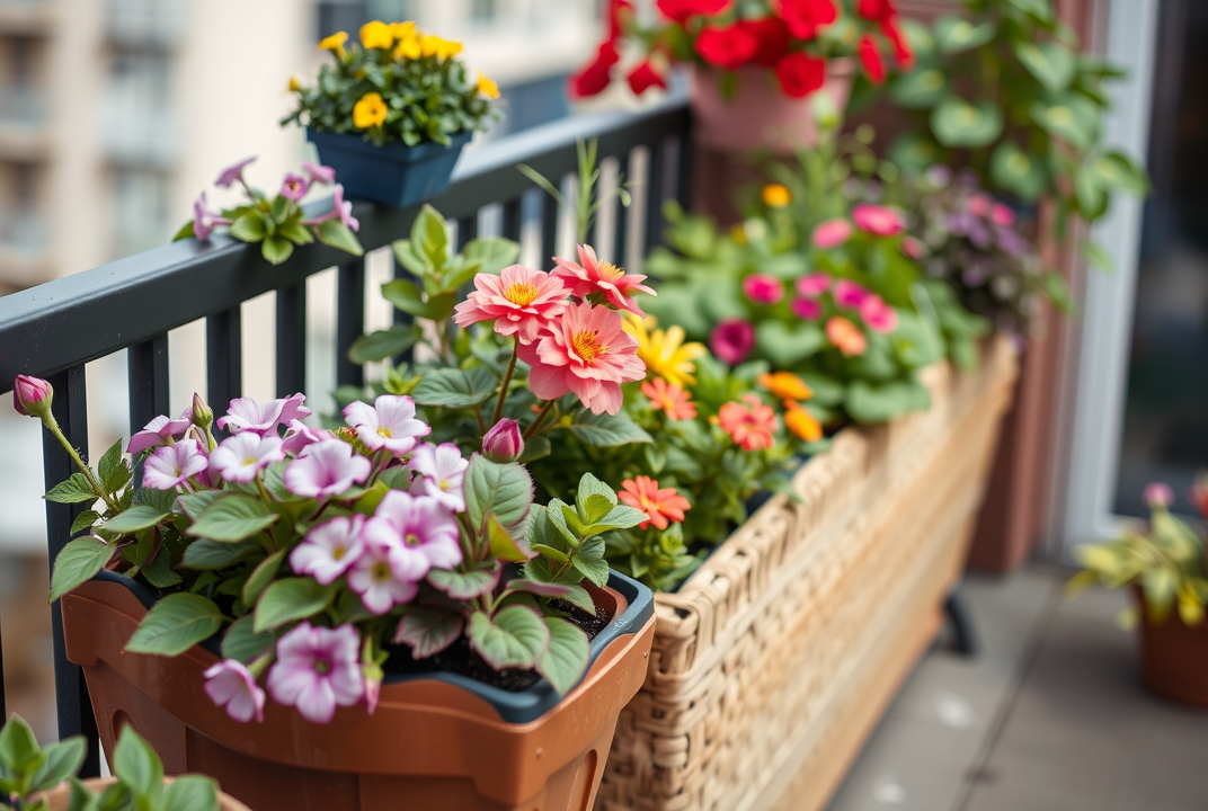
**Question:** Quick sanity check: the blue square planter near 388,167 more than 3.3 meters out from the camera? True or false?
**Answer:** false

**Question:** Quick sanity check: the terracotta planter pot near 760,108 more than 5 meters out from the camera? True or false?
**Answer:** false

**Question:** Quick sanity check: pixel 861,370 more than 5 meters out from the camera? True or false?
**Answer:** false

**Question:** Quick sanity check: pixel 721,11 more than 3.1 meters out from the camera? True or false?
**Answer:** false

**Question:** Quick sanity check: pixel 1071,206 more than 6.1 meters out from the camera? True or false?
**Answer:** false

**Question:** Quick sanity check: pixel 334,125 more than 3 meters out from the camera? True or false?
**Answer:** false

